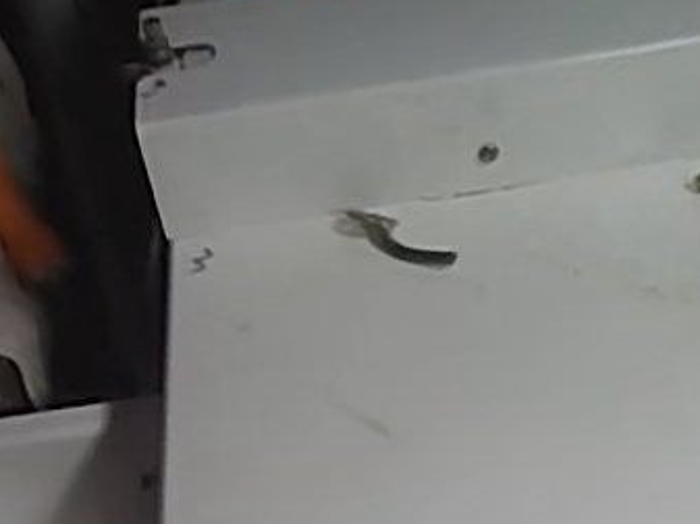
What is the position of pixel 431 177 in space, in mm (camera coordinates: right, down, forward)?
(26, -26, 393)

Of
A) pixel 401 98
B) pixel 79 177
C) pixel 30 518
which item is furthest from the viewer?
pixel 79 177

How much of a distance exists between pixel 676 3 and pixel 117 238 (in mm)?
551

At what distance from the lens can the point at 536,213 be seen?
39.9 centimetres

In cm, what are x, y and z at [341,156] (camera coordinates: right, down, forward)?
(-0.2, -3.2, 38.2)

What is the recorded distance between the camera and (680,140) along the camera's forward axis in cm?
39.5

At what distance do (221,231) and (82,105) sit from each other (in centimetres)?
40.6

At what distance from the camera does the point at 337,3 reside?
1.350 ft

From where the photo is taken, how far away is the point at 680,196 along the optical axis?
0.385m

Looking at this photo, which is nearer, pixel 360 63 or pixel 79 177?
pixel 360 63

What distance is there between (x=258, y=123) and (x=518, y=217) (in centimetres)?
9.0

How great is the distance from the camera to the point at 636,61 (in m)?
0.375

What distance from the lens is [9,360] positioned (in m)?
0.478

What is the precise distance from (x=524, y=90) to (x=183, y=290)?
0.121 metres

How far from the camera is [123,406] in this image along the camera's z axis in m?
0.412

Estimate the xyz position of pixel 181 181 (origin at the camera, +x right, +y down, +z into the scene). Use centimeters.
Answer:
(-5.1, -2.4, 38.2)

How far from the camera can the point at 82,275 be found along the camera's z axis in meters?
0.901

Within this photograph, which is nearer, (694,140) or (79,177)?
(694,140)

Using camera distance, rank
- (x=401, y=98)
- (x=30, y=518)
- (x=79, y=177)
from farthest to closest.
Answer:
(x=79, y=177) → (x=30, y=518) → (x=401, y=98)

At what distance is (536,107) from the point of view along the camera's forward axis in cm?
38.1

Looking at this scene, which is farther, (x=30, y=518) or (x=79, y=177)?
(x=79, y=177)

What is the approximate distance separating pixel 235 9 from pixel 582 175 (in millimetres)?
129

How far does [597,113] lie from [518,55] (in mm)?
34
